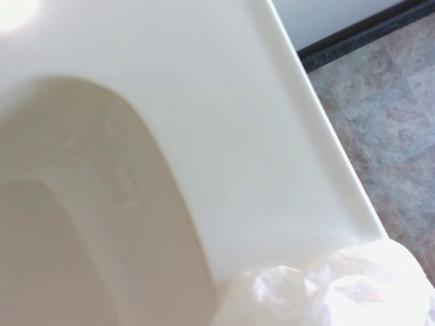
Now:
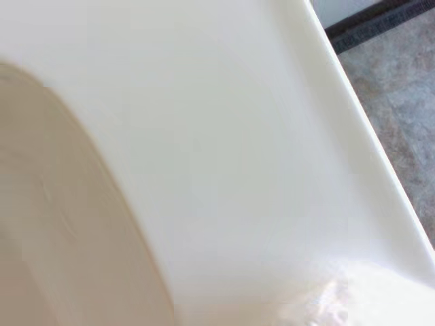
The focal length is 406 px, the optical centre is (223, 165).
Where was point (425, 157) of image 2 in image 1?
[377, 162]
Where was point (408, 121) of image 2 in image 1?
[361, 131]
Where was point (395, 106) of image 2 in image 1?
[350, 118]
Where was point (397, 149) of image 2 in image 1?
[352, 155]
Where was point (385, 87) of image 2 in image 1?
[341, 104]
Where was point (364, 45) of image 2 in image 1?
[322, 68]
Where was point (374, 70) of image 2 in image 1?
[331, 89]
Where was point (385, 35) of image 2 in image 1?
[341, 60]
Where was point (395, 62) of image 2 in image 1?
[350, 82]
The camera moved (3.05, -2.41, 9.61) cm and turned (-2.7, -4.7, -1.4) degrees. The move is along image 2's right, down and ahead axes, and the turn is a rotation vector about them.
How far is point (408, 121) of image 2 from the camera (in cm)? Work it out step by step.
Same point in image 1: (361, 131)
Lens distortion: small
Corrected for the turn = (361, 131) rotated by (2.7, 4.7, 1.4) degrees = (401, 114)
Disparity in x = 401 - 408 = -7 px, too small to triangulate
Estimated depth ≈ 99.1 cm
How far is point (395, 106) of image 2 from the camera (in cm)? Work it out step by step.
Same point in image 1: (350, 118)
Lens distortion: small
Corrected for the turn = (350, 118) rotated by (2.7, 4.7, 1.4) degrees = (390, 100)
Disparity in y = 100 - 106 = -6 px, too small to triangulate
Estimated depth ≈ 99.4 cm
